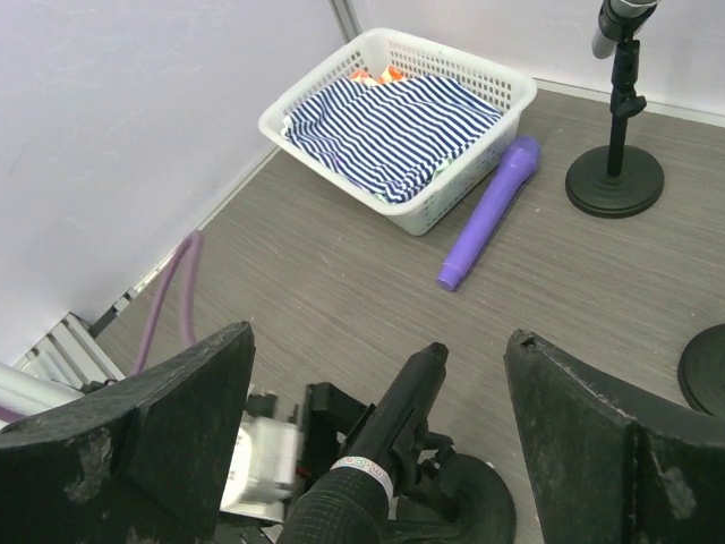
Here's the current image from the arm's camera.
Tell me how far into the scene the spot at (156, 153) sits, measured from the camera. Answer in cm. It's 80.8 centimetres away.
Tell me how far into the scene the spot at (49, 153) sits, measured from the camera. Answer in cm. It's 70.1 centimetres away.
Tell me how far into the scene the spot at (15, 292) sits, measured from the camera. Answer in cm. It's 74.3 centimetres away.
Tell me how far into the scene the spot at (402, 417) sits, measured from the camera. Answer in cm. It's 28.0 centimetres away.
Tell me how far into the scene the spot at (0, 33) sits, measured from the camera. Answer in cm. It's 61.3 centimetres away.
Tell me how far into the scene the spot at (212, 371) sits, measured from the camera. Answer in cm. It's 12.0 centimetres away.
